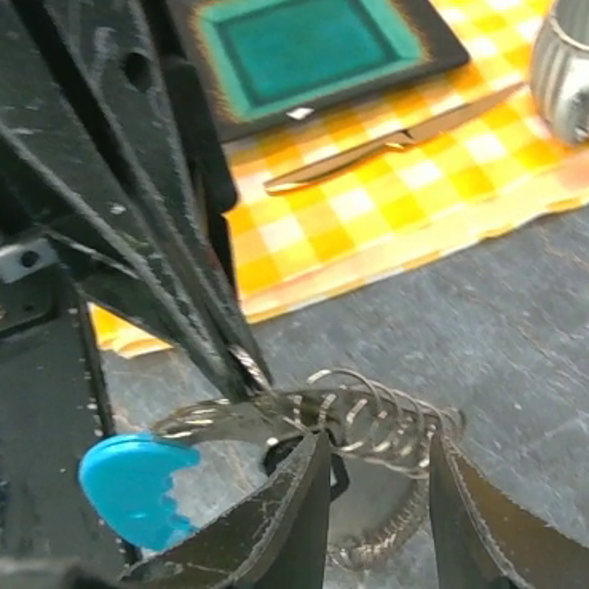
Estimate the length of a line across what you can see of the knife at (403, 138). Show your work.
True span ≈ 19.3 cm
Opposite edges: (267, 191), (507, 98)
Apparent span = √((507 − 267)² + (191 − 98)²) = 257 px
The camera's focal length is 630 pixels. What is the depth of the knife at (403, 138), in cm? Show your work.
Distance from the camera = focal length × true span ÷ apparent span = 630 × 19.3 ÷ 257 = 47.3 cm
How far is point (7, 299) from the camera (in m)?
0.40
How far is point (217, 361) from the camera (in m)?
0.15
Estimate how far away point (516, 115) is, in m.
0.46
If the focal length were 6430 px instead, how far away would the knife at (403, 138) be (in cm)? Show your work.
Distance from the camera = focal length × true span ÷ apparent span = 6430 × 19.3 ÷ 257 = 482.9 cm
